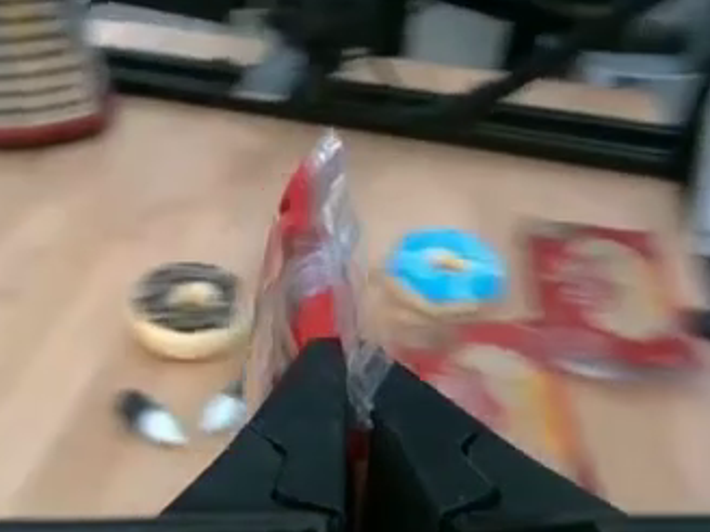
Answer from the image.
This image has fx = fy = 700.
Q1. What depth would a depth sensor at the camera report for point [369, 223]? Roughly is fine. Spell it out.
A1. Sixty-one centimetres.

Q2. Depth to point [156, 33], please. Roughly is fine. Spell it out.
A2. Eighty-four centimetres.

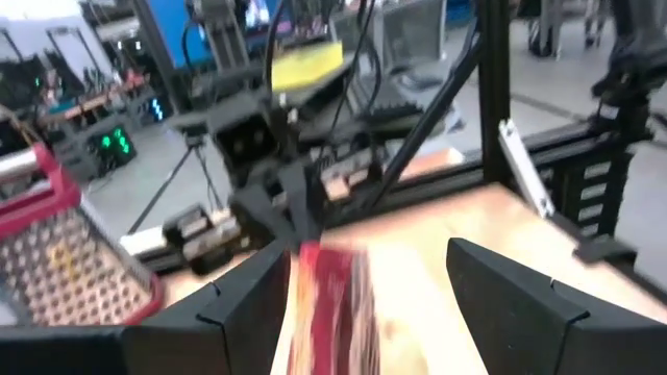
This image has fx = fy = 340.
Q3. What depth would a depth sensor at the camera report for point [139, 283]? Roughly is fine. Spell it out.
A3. Forty-six centimetres.

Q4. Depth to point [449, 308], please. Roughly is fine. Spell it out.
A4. Thirty-seven centimetres.

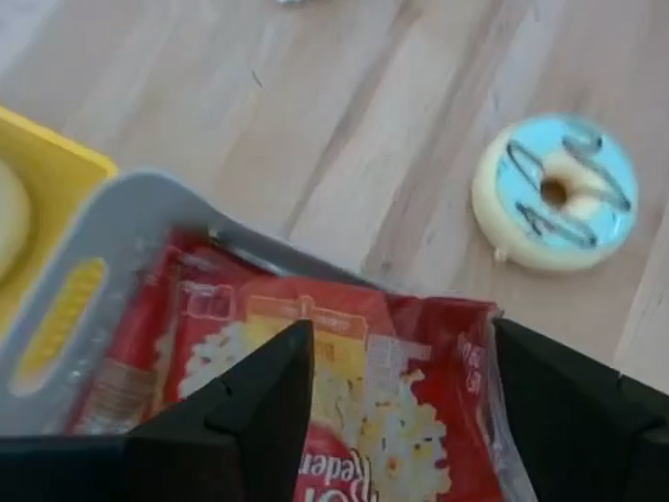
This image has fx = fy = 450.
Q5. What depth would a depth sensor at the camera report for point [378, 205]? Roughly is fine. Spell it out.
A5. Twenty-five centimetres.

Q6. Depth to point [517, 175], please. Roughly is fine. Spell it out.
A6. Twenty-two centimetres.

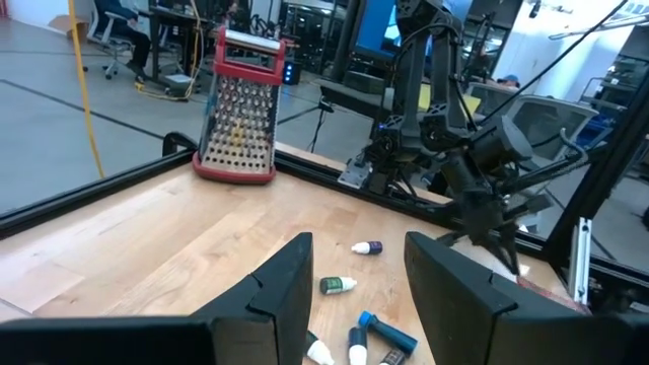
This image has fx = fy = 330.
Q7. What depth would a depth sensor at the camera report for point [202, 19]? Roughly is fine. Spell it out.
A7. Four hundred twenty-one centimetres.

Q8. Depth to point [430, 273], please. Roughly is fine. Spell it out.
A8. Eight centimetres.

